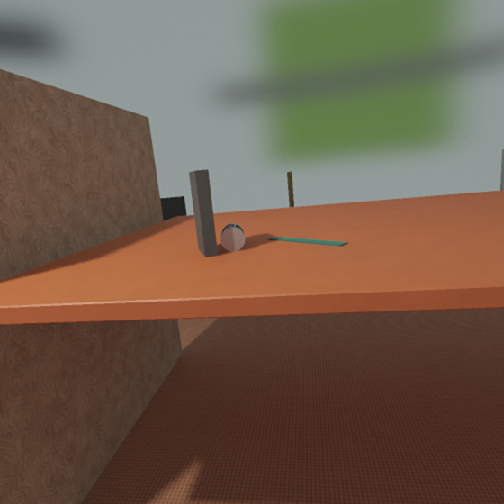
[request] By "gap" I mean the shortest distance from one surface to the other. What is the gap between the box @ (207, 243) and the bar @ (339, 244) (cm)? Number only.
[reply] 14.1
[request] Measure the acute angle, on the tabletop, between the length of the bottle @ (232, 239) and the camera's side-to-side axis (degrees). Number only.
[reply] 87
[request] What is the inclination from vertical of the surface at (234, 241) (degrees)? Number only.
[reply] 0
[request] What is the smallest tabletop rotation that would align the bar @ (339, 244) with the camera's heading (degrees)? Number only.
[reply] 42
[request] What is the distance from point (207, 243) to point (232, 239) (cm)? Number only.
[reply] 6.0
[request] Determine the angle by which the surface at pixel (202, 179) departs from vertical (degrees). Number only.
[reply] 0
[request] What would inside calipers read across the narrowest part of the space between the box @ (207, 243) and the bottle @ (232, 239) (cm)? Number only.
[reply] 1.3
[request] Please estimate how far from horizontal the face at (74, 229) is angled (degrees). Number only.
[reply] 90
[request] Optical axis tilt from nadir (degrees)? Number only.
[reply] 78
